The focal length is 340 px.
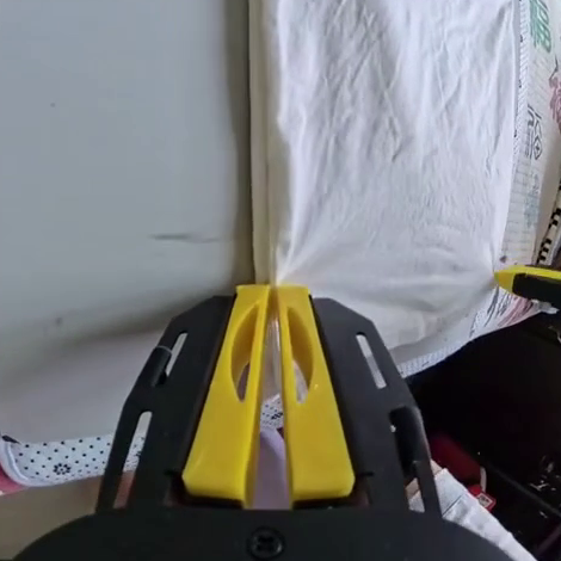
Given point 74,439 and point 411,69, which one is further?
point 411,69

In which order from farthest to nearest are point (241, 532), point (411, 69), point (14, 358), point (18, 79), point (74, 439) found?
1. point (411, 69)
2. point (74, 439)
3. point (14, 358)
4. point (18, 79)
5. point (241, 532)

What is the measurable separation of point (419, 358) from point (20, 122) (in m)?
0.321

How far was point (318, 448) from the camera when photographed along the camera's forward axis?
67 mm

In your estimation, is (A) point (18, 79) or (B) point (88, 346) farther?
(B) point (88, 346)

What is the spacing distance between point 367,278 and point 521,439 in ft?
3.620

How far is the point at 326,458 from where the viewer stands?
65 mm

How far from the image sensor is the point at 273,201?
14.8 cm

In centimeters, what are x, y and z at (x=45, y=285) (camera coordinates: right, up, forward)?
(-9.2, -0.2, 11.2)

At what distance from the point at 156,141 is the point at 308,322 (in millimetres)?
90

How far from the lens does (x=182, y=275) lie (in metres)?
0.142

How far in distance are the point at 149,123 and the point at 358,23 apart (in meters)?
0.122

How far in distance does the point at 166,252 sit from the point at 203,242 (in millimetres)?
17

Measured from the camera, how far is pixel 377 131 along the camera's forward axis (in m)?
0.171

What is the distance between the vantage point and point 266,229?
152 mm

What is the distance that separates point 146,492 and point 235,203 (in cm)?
11.8

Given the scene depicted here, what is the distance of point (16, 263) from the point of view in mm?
104

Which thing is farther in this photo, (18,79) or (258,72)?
(258,72)

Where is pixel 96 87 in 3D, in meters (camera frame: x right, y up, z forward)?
(-0.068, 0.072, 0.101)

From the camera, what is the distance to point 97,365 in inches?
5.24

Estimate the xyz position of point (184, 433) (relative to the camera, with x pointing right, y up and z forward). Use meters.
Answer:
(-0.021, -0.034, 0.069)

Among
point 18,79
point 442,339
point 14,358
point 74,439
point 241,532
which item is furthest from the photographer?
point 442,339

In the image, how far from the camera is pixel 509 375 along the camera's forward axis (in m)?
0.904
